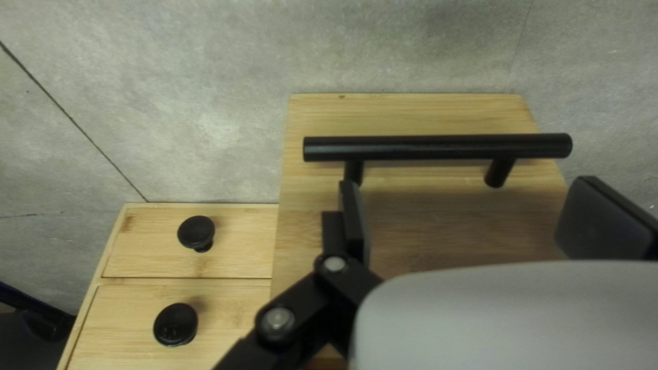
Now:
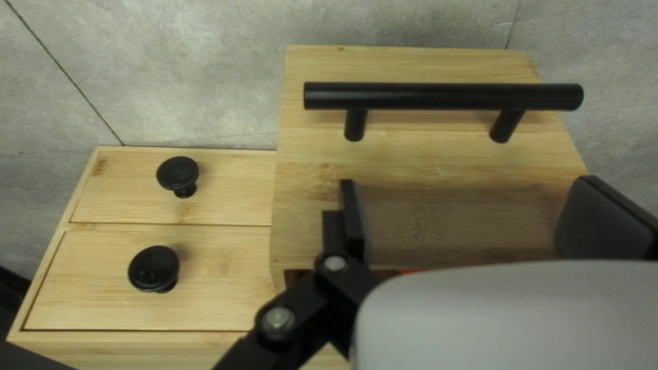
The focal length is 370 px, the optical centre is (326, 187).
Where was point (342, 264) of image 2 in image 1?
on the gripper
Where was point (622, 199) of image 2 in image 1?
on the gripper
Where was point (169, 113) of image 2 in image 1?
[196, 185]
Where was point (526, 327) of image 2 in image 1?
on the gripper
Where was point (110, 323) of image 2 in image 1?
out of view
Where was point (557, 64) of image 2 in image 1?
hidden
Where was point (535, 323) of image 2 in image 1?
on the gripper
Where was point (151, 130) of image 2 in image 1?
[181, 196]
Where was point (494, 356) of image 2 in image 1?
on the gripper
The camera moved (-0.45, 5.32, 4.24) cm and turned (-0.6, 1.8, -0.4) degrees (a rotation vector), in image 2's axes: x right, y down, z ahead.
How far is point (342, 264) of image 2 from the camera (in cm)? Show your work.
In image 1: it moves with the camera, so can't triangulate
Depth by eye ≈ 10.6 cm
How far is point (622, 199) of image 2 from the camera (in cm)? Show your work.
In image 1: it moves with the camera, so can't triangulate
Depth by eye ≈ 12.6 cm
